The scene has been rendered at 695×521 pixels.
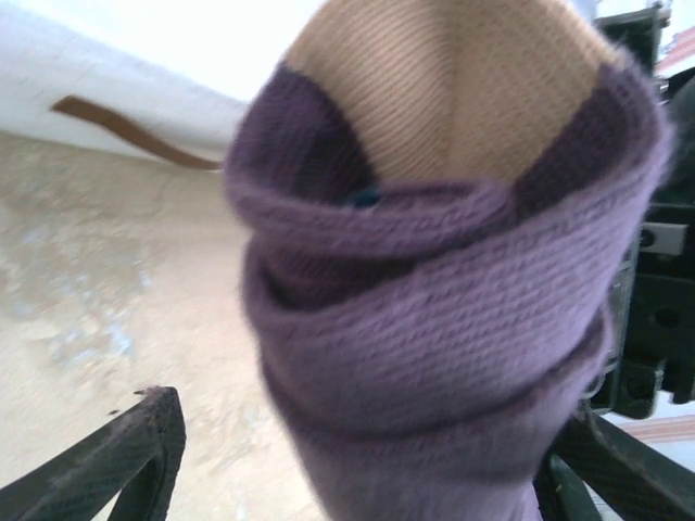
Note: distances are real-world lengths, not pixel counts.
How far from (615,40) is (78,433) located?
0.905 feet

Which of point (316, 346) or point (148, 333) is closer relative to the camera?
point (316, 346)

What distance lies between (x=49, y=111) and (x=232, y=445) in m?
0.225

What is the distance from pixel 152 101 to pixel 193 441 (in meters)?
0.199

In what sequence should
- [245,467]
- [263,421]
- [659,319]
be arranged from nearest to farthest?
[659,319] < [245,467] < [263,421]

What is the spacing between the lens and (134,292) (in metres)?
0.262

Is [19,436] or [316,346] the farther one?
[19,436]

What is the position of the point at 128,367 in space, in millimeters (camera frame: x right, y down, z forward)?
(-124, 64, 244)

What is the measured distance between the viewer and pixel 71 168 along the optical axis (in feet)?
0.837

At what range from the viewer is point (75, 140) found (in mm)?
248

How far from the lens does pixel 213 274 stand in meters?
0.318

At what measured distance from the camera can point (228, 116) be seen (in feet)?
0.820

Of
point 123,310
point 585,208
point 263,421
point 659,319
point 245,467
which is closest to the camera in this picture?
point 585,208

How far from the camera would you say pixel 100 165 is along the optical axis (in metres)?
0.272

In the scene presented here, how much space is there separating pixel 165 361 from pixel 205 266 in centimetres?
7.8

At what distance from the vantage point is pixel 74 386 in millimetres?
218

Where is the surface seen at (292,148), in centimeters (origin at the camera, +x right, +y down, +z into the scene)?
(-0.9, -1.9, 7.3)

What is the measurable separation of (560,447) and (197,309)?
0.861 feet

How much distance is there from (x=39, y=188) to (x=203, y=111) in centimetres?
10.3

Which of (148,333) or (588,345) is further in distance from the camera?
(148,333)

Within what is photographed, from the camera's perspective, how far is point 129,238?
10.72 inches

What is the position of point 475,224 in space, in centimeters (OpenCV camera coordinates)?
(1.6, -0.4, 5.2)

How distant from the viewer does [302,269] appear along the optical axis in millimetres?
58
